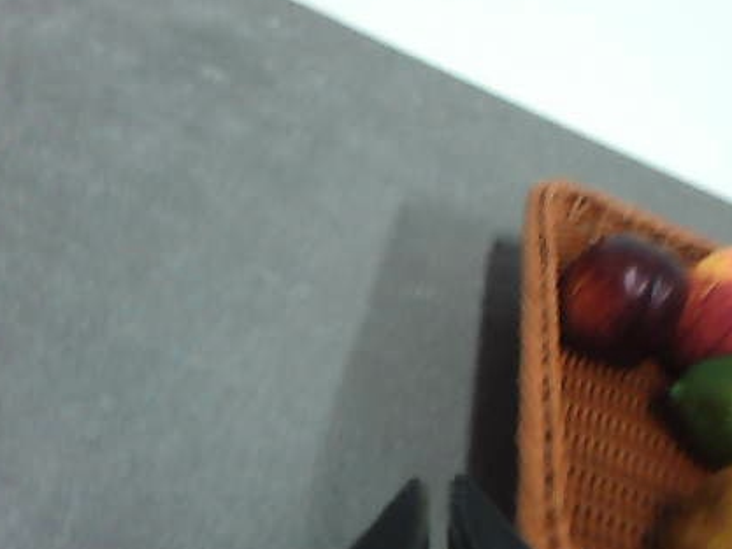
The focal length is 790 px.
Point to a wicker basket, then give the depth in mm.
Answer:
(592, 467), 333 mm

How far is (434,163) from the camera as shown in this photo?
1.814 feet

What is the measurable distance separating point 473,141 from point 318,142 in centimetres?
15.5

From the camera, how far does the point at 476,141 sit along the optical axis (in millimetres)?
617

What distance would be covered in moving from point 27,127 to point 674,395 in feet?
1.099

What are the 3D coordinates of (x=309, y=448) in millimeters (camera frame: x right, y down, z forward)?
(-21, 65, 300)

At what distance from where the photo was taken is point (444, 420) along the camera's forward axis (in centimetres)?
33.7

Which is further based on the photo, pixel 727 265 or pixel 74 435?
pixel 727 265

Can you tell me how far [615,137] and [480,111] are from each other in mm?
141

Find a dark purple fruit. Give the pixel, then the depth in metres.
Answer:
(622, 295), 0.367 metres

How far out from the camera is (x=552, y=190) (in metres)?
0.418

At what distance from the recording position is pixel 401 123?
590 mm

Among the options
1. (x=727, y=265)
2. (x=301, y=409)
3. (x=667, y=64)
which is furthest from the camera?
(x=667, y=64)

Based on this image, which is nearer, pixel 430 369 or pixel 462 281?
pixel 430 369

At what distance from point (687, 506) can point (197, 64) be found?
410 mm

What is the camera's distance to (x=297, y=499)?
0.917 ft

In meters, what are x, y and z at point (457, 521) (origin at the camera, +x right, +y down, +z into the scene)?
(0.012, 0.033, 0.103)

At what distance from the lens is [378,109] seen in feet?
1.958

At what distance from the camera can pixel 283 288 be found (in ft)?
1.225
